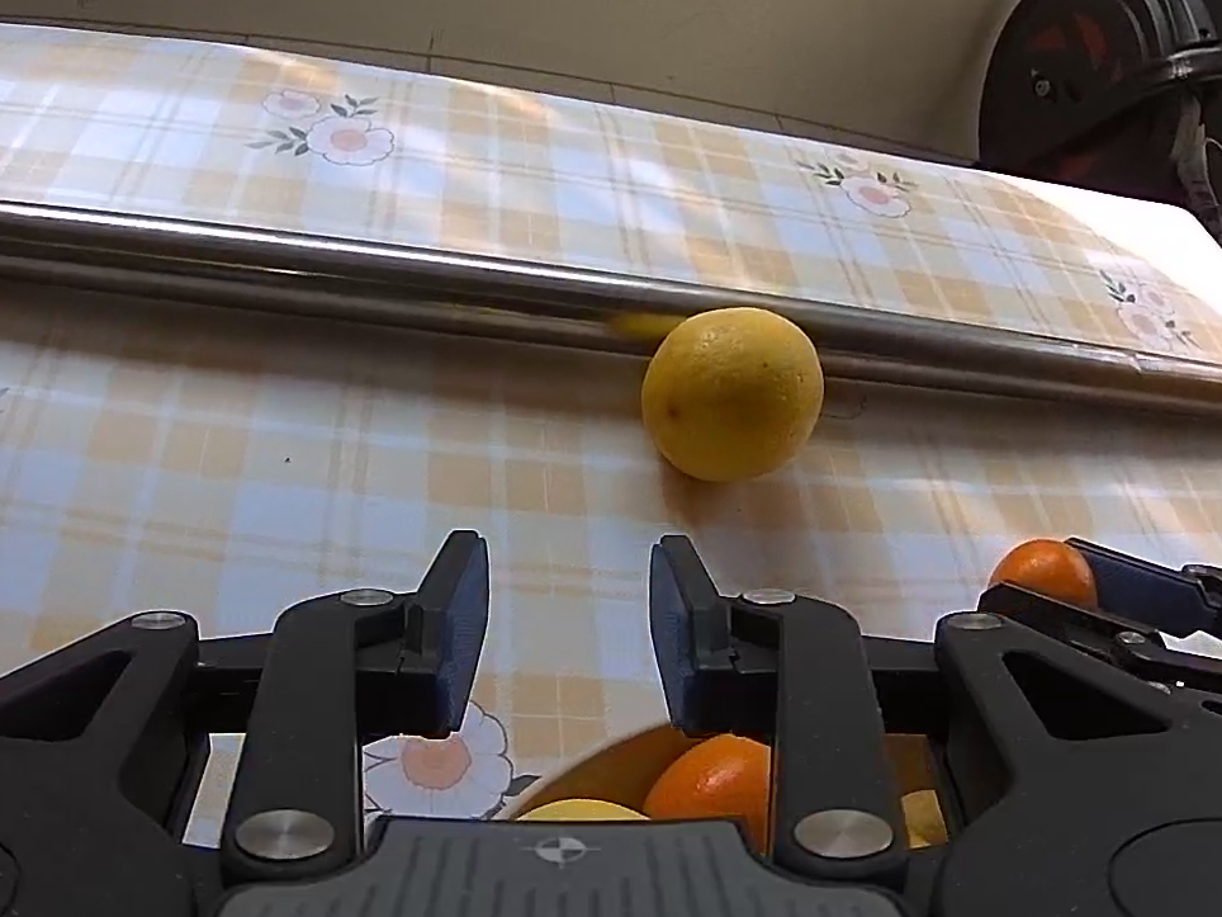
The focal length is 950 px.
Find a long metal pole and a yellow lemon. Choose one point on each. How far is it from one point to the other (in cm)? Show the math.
Long metal pole: at (288, 272), depth: about 30.8 cm
Yellow lemon: at (732, 386), depth: about 28.1 cm
Difference across the image: about 14.7 cm
Depth difference = 30.8 - 28.1 = 2.7 cm
Straight-line distance = sqrt(difference across the image^2 + depth difference^2) = sqrt(14.7^2 + 2.7^2) = 14.9 cm
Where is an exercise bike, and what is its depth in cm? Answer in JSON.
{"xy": [1119, 89], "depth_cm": 109.1}
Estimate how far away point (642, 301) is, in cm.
33.0
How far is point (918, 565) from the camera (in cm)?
30.4
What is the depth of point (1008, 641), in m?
0.091
